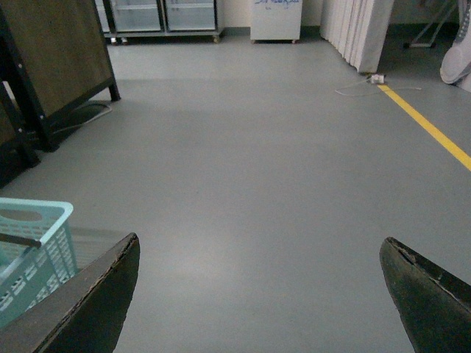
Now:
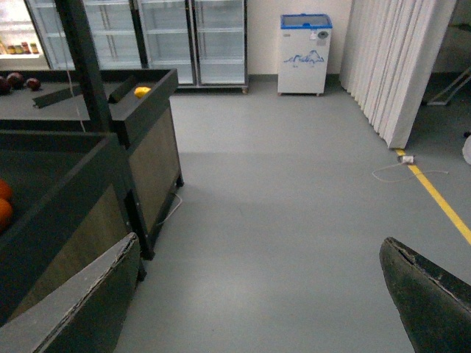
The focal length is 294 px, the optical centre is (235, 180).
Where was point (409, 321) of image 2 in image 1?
on the gripper
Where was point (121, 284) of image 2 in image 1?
on the gripper
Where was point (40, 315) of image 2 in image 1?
on the gripper
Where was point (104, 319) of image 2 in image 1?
on the gripper
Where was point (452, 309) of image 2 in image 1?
on the gripper
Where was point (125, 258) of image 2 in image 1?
on the gripper
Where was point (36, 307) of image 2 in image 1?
on the gripper
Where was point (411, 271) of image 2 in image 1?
on the gripper
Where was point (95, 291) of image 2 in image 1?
on the gripper
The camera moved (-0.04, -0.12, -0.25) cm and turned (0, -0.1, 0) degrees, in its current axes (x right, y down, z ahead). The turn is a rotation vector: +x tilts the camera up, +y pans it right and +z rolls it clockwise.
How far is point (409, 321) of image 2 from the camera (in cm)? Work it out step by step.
Same point in image 1: it moves with the camera, so can't triangulate
Depth ≈ 8.5 cm
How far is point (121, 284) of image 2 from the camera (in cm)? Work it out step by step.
Same point in image 1: it moves with the camera, so can't triangulate
Depth ≈ 8.5 cm
